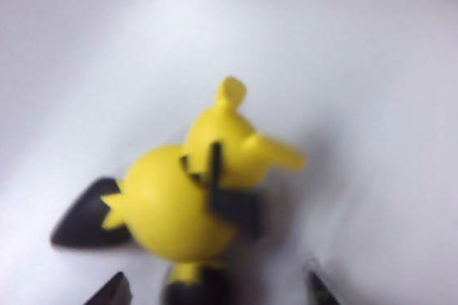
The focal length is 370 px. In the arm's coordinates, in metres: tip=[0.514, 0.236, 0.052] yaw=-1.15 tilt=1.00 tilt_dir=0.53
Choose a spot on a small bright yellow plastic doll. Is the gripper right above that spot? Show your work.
Small bright yellow plastic doll: pixel (199, 198)
Spot straight below the gripper: (217, 277)
Error right in the picture ≈ -0.001 m
Error up in the picture ≈ 0.017 m
Picture right, in the arm's axes = (cos(yaw), sin(yaw)) = (cos(-1.15), sin(-1.15)) = (0.408, -0.913)
Picture up, in the arm's axes = (-sin(yaw), cos(yaw)) = (0.913, 0.408)
Move = error right * picture right + error up * picture up = -0.001 * (0.408, -0.913) + 0.017 * (0.913, 0.408) = (0.015, 0.008) m
Target = tip + move = (0.514, 0.236) + (0.015, 0.008) = (0.529, 0.244) m
Distance to move = sqrt(0.015^2 + 0.008^2) = 0.017 m
Lined up (within 0.02 m)? 0.017 < 0.02, so yes
